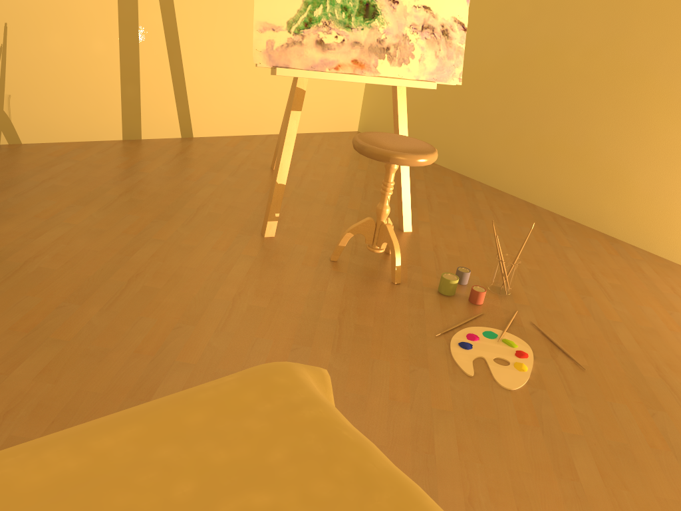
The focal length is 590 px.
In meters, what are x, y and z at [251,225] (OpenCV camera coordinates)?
(-0.42, -0.14, 2.79)

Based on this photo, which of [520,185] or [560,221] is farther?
[520,185]

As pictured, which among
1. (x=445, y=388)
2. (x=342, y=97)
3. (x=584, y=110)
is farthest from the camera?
(x=342, y=97)

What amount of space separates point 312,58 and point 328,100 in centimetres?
217

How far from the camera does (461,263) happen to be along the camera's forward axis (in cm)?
276

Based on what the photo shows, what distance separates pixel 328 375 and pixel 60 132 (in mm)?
2964

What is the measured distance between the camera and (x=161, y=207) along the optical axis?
9.26 ft

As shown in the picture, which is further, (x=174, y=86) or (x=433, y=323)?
(x=174, y=86)

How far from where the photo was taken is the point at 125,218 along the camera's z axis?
2.65m

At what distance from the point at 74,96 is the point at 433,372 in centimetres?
273

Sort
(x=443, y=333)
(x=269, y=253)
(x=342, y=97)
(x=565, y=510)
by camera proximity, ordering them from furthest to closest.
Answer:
(x=342, y=97) → (x=269, y=253) → (x=443, y=333) → (x=565, y=510)

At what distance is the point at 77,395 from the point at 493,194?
2970 millimetres

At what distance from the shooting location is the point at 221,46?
3893 mm

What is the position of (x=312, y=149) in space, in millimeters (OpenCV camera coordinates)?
(-202, -758, 4217)

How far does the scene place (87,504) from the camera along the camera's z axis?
771 millimetres

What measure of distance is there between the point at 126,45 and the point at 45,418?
2675 mm

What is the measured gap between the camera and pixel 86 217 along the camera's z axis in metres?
2.59

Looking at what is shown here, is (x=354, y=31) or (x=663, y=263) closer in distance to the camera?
(x=354, y=31)

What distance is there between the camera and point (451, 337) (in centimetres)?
214

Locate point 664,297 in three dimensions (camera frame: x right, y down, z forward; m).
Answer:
(1.51, 0.20, 2.75)

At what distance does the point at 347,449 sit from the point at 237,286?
54.4 inches

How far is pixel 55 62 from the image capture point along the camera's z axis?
3303 mm

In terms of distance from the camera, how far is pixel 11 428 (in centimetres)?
143
